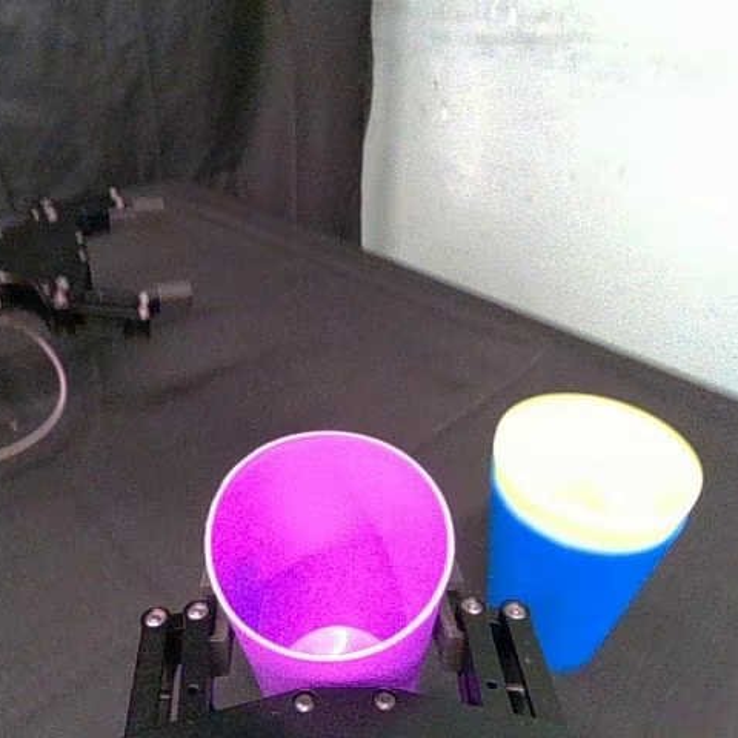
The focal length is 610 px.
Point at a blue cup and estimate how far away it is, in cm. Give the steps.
Pixel: (577, 591)
Endpoints: (491, 464), (649, 575)
Apparent size = sqrt((649 - 491)**2 + (575 - 464)**2) = 193 px
True size ~ 6.0 cm
Depth = focal length * true size / apparent size = 610 * 6.0 / 193 = 19.0 cm
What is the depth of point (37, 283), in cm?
31.2
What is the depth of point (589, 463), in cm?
19.8
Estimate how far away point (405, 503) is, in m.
0.17
